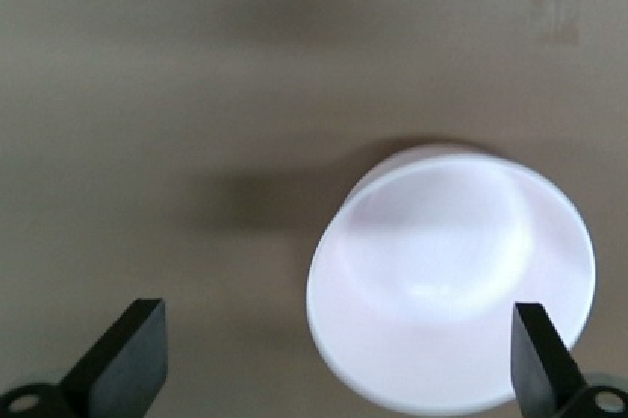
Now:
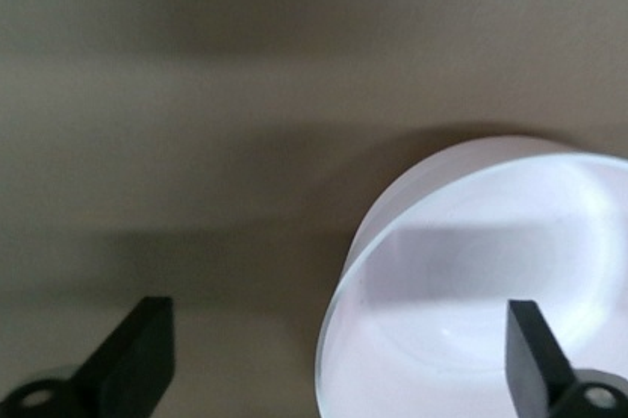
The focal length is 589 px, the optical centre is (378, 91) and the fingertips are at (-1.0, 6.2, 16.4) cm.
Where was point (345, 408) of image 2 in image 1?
[328, 316]
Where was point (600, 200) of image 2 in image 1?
[512, 195]
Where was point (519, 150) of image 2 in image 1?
[461, 151]
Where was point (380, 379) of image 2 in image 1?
[355, 306]
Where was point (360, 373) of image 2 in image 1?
[340, 299]
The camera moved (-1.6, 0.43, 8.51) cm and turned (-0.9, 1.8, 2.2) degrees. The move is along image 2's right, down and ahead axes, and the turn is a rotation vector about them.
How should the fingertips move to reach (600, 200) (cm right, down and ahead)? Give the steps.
In image 1: (512, 195)
Lens distortion: small
Without the rotation = (512, 195) rotated by (0.9, -1.8, -2.2) degrees = (496, 180)
Shift in x = 496 - 600 = -104 px
Pixels from centre = 496 - 378 = 118 px
Depth = (focal length · move right - pixels from centre · move ahead) / shift = (589 · (-1.6) - 118 · 8.51) / (-104) = (-942.4 - 1004.18) / (-104) = -1946.58 / (-104) = 18.7 cm
Right of the camera = (x - centre x) · depth / focal length = (600 - 378) · 18.7 / 589 = 7.0 cm
Down from the camera = (y - centre y) · depth / focal length = (200 - 91) · 18.7 / 589 = 3.5 cm
From the fingertips = (right, down, depth) - fingertips = (7.0, 3.5, 18.7) - (-1.0, 6.2, 16.4) = (8.0, -2.7, 2.3) cm
Between the fingers? no
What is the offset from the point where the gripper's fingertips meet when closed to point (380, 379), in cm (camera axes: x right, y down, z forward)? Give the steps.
In image 1: (355, 306)
Lens distortion: small
Without the rotation = (355, 306) rotated by (0.9, -1.8, -2.2) degrees = (345, 297)
Shift in y = 297 - 379 = -82 px
Pixels from centre = 297 - 91 = 206 px
Depth = (focal length · move down - pixels from centre · move ahead) / shift = (589 · 0.43 - 206 · 8.51) / (-82) = (253.27 - 1753.06) / (-82) = -1499.79 / (-82) = 18.3 cm
Right of the camera = (x - centre x) · depth / focal length = (380 - 378) · 18.3 / 589 = 0.1 cm
Down from the camera = (y - centre y) · depth / focal length = (379 - 91) · 18.3 / 589 = 8.9 cm
From the fingertips = (right, down, depth) - fingertips = (0.1, 8.9, 18.3) - (-1.0, 6.2, 16.4) = (1.1, 2.7, 1.9) cm
Between the fingers? no
